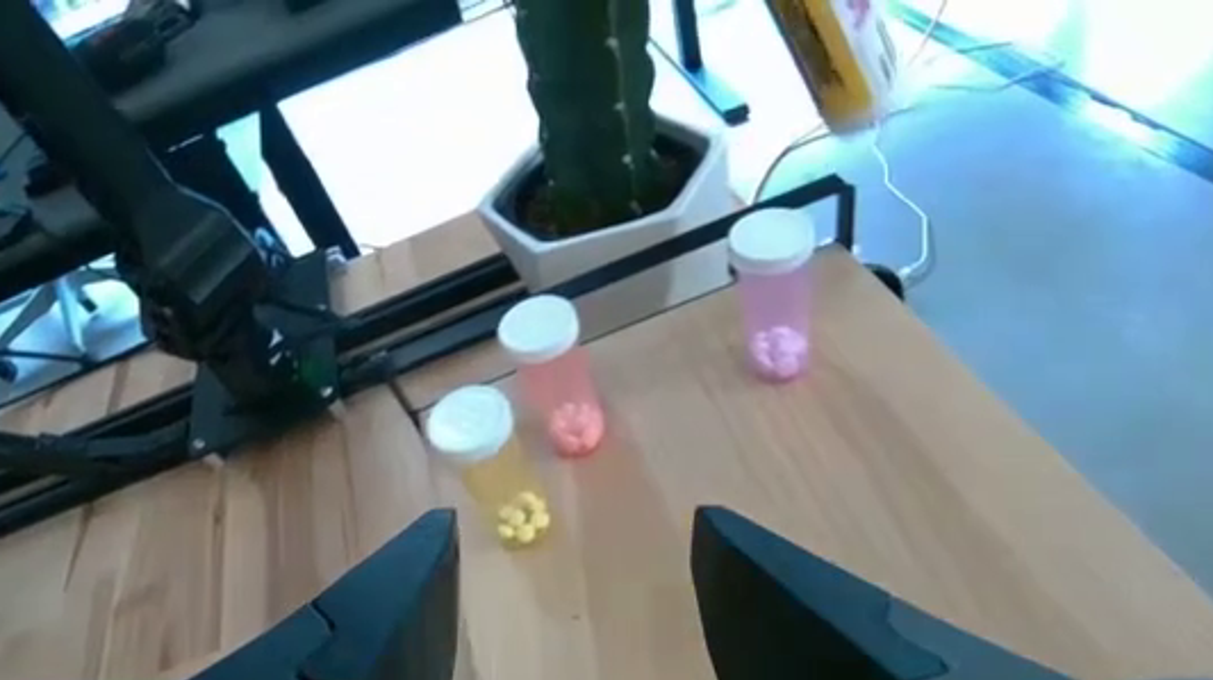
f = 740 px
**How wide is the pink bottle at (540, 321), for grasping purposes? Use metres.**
0.024 m.

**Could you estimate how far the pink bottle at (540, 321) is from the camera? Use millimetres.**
248 mm.

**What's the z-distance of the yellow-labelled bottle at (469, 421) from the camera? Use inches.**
8.9 in.

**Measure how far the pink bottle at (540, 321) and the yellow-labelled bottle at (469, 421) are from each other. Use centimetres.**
4.5 cm.

